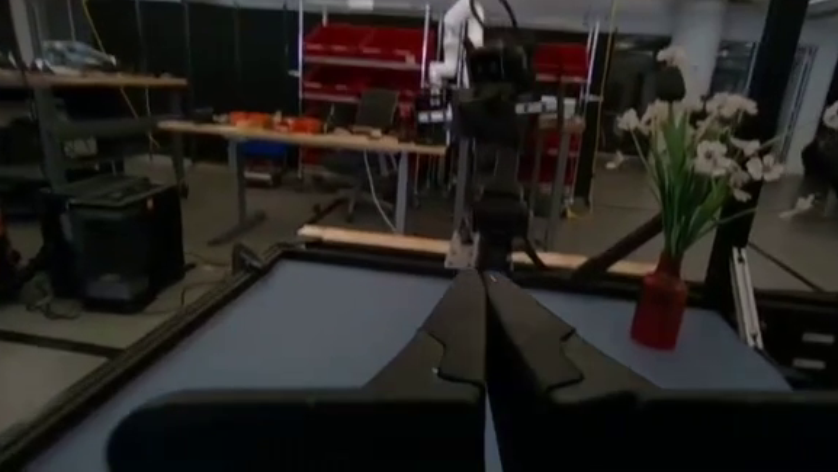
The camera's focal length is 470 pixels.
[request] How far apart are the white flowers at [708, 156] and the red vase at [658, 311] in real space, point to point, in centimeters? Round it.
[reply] Between the white flowers at [708, 156] and the red vase at [658, 311], the distance is 22cm.
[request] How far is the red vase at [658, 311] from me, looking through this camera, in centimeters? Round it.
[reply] The camera is separated from the red vase at [658, 311] by 61cm.
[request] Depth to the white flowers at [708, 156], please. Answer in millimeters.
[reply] The estimated depth of the white flowers at [708, 156] from the camera is 496mm.
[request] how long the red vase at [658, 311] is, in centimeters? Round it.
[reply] The actual length of the red vase at [658, 311] is close to 12cm.
